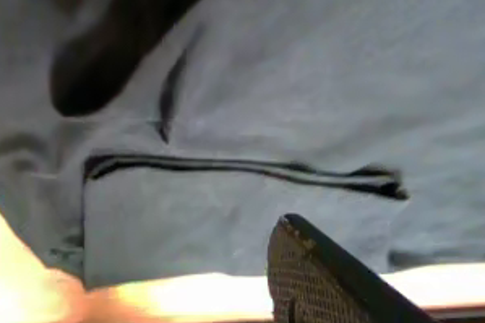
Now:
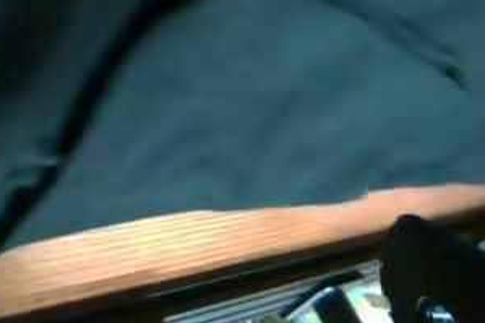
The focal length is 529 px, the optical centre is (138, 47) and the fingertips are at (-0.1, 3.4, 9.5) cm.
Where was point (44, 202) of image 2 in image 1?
[91, 267]
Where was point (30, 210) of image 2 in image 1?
[87, 271]
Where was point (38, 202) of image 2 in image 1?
[88, 267]
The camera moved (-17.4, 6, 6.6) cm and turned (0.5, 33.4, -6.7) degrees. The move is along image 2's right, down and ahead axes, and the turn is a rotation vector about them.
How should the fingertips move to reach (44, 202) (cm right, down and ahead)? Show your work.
Match in image 1: (91, 267)
Lens distortion: small
With the camera's turn undone = (91, 267) rotated by (-0.5, -33.4, 6.7) degrees = (-322, 307)
Disparity in x = -322 - 44 = -366 px
Pixels from centre = -322 - 138 = -460 px
Depth = (focal length * move right - pixels from centre * move ahead) / disparity = (529 * (-17.4) - (-460) * 6.6) / (-366) = (-9204.6 - (-3036)) / (-366) = -6168.6 / (-366) = 16.9 cm
Right of the camera = (x - centre x) * depth / focal length = (44 - 138) * 16.9 / 529 = -3.0 cm
Down from the camera = (y - centre y) * depth / focal length = (202 - 47) * 16.9 / 529 = 5.0 cm
From the fingertips = (right, down, depth) - fingertips = (-3.0, 5.0, 16.9) - (-0.1, 3.4, 9.5) = (-2.9, 1.6, 7.4) cm
Between the fingers? no
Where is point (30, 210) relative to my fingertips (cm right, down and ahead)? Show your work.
Match in image 1: (87, 271)
Lens distortion: small
With the camera's turn undone = (87, 271) rotated by (-0.5, -33.4, 6.7) degrees = (-329, 313)
Disparity in x = -329 - 30 = -359 px
Pixels from centre = -329 - 138 = -467 px
Depth = (focal length * move right - pixels from centre * move ahead) / disparity = (529 * (-17.4) - (-467) * 6.6) / (-359) = (-9204.6 - (-3082.2)) / (-359) = -6122.4 / (-359) = 17.1 cm
Right of the camera = (x - centre x) * depth / focal length = (30 - 138) * 17.1 / 529 = -3.5 cm
Down from the camera = (y - centre y) * depth / focal length = (210 - 47) * 17.1 / 529 = 5.3 cm
From the fingertips = (right, down, depth) - fingertips = (-3.5, 5.3, 17.1) - (-0.1, 3.4, 9.5) = (-3.4, 1.9, 7.6) cm
Between the fingers? no
